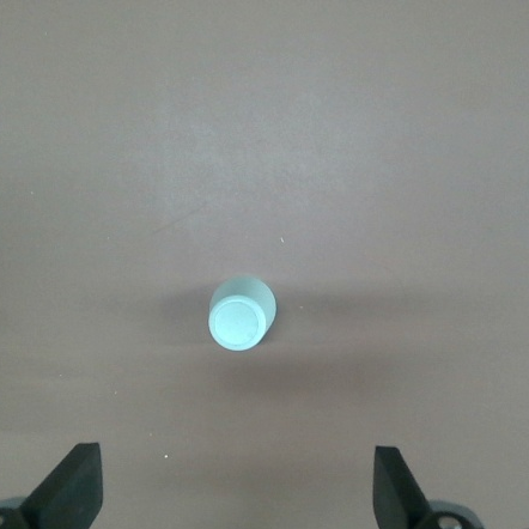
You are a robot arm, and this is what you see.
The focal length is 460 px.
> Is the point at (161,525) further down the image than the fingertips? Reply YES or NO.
YES
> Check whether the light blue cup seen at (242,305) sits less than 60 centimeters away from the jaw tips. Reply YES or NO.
YES
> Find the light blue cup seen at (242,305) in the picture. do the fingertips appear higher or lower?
lower
